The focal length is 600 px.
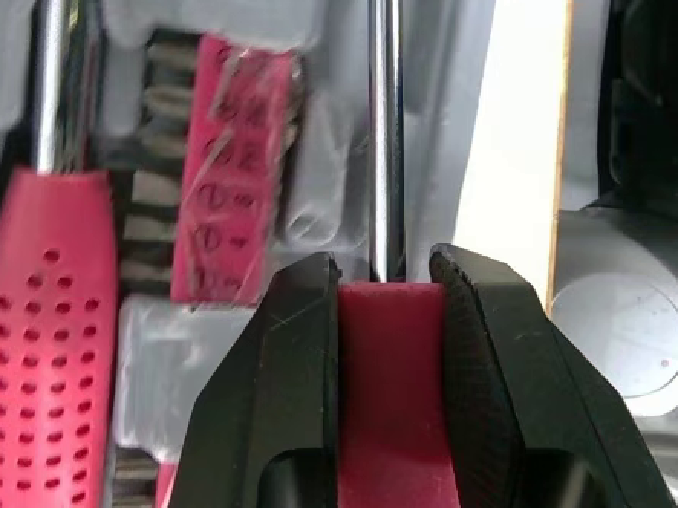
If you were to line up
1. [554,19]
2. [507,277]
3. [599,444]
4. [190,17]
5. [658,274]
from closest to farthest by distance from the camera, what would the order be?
[599,444], [507,277], [190,17], [554,19], [658,274]

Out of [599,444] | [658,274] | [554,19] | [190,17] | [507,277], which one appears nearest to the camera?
[599,444]

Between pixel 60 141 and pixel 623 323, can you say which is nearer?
pixel 60 141

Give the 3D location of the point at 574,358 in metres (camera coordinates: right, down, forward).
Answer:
(0.026, 0.012, 0.068)

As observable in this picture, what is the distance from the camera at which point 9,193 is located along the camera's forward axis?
98 millimetres

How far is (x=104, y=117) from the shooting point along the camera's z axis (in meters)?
0.10

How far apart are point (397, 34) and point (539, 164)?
61 millimetres

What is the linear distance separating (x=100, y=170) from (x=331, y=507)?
0.231ft

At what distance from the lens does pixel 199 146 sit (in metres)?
0.11

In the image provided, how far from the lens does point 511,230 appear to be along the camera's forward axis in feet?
0.50

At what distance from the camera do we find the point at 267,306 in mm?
80

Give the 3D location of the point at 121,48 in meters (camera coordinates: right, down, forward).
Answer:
(-0.038, -0.036, 0.102)

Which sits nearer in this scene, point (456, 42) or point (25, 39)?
point (25, 39)

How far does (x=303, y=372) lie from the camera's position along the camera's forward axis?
67mm

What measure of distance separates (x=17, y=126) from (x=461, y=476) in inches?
3.45

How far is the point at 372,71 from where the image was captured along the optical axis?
0.11 m

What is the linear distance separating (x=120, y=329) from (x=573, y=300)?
0.20m

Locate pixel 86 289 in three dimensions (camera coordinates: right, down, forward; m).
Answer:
(-0.044, 0.006, 0.104)

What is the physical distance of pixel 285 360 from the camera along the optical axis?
69 millimetres

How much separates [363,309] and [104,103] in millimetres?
59

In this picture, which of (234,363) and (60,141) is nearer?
(234,363)

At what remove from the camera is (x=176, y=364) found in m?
0.12

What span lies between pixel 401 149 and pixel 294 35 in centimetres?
2.8
